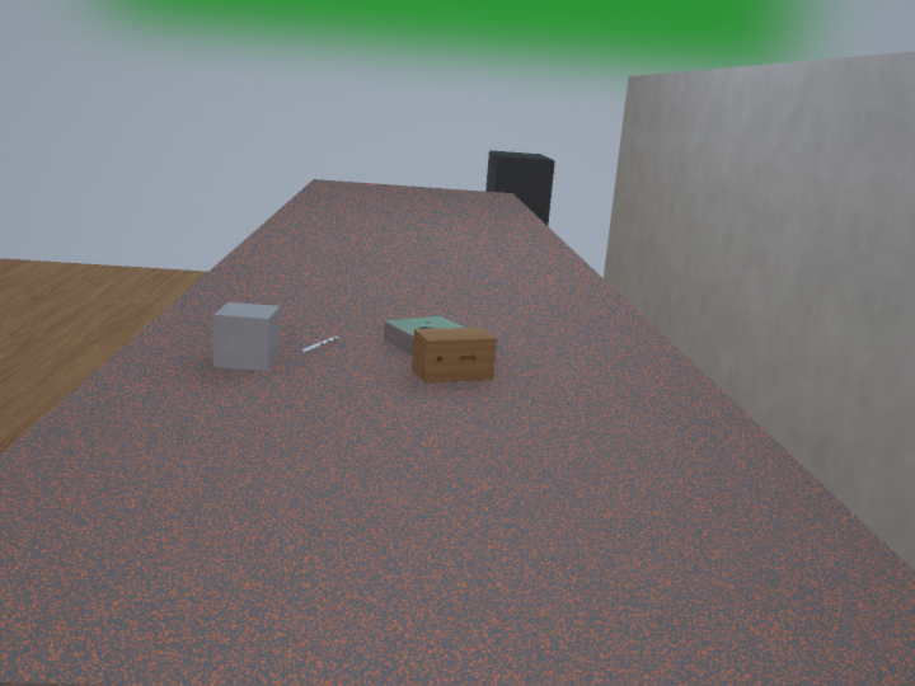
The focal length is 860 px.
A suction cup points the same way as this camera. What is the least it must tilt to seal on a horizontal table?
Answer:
Approx. 74°
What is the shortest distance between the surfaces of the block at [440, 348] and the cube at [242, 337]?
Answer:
Approx. 117 millimetres
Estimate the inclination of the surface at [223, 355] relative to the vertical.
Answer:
Approx. 0°
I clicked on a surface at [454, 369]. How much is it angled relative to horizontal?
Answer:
Approx. 89°
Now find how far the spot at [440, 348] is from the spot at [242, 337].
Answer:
Approx. 162 millimetres
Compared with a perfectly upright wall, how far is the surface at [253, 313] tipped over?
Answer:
Approx. 88°
